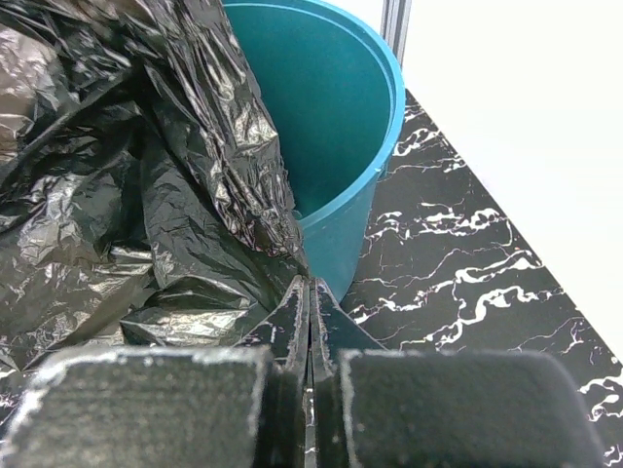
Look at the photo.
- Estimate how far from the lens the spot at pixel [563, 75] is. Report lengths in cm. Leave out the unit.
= 35.5
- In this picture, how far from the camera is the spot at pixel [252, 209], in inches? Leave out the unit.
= 5.4
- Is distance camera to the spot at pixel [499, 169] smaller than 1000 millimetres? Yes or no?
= yes
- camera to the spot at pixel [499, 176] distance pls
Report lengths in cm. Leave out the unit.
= 49.3
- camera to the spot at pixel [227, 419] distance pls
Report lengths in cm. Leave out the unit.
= 3.1
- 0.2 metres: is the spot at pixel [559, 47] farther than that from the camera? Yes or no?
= yes
